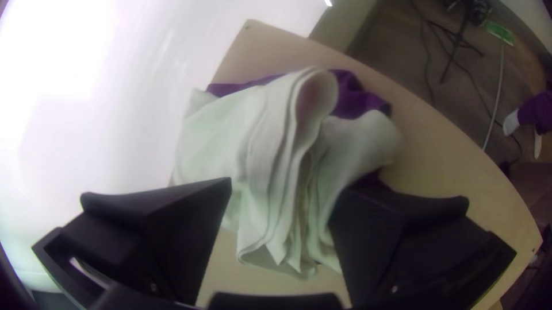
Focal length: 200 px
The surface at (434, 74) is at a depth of 0.822 metres.
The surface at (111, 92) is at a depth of 0.352 metres.
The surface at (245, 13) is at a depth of 0.483 metres.
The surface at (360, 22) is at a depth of 0.948 metres.
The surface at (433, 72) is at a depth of 0.829 metres.
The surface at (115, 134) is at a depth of 0.411 metres.
